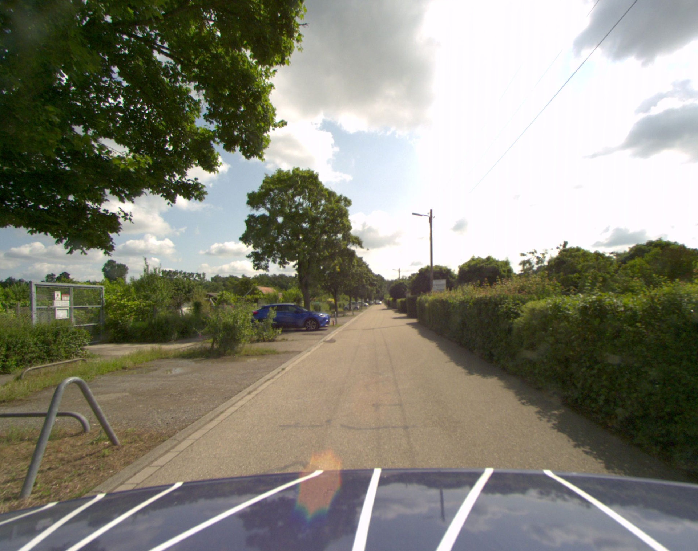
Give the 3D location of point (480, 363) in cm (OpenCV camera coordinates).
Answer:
(331, 219, 786)

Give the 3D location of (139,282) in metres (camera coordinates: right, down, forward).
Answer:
(-12.32, 0.47, 21.01)

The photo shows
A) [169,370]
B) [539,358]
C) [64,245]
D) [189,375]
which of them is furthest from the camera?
[169,370]

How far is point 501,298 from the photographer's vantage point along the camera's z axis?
7.41 meters

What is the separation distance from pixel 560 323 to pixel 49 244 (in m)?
7.04

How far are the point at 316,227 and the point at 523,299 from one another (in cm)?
1434

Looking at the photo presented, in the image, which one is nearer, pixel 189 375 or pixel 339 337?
pixel 189 375

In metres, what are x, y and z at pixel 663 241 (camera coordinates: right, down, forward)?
(22.06, -2.42, 21.47)

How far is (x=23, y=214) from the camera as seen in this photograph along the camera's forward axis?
4.27 meters

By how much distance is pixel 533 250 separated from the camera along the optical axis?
16771mm

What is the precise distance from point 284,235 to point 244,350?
10664 millimetres

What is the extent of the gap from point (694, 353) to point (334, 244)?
18.3m

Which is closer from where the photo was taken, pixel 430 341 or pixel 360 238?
pixel 430 341

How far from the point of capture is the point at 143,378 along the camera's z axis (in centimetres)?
829

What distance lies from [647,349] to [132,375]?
1016 centimetres

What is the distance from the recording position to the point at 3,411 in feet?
19.3

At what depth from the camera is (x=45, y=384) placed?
744 centimetres

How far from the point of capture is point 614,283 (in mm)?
14546

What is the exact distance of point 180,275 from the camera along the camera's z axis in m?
35.8

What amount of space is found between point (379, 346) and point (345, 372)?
4.18m

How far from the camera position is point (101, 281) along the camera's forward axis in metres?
21.4

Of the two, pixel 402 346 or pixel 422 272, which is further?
pixel 422 272

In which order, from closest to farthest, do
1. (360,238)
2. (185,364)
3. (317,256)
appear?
(185,364)
(317,256)
(360,238)
